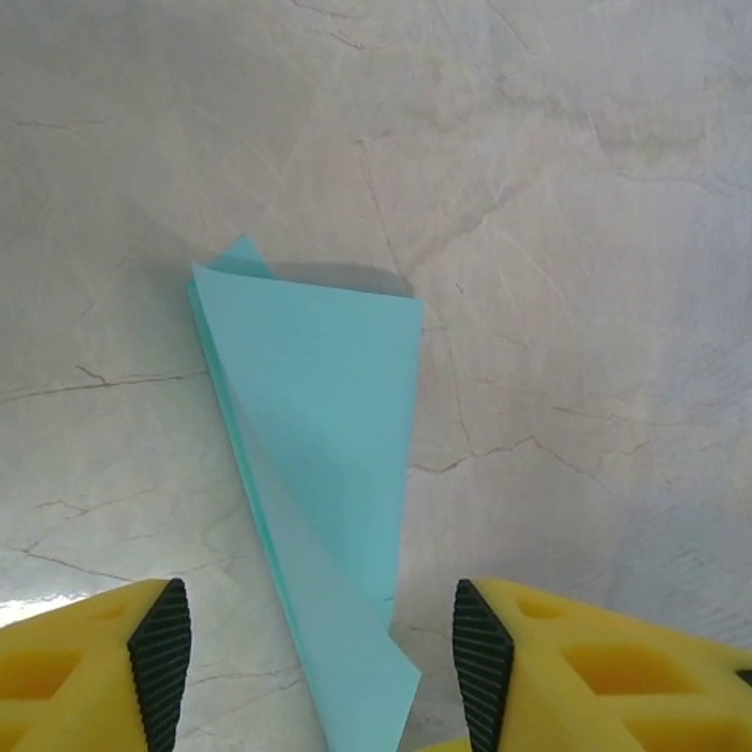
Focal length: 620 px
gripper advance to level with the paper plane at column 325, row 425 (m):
0.083
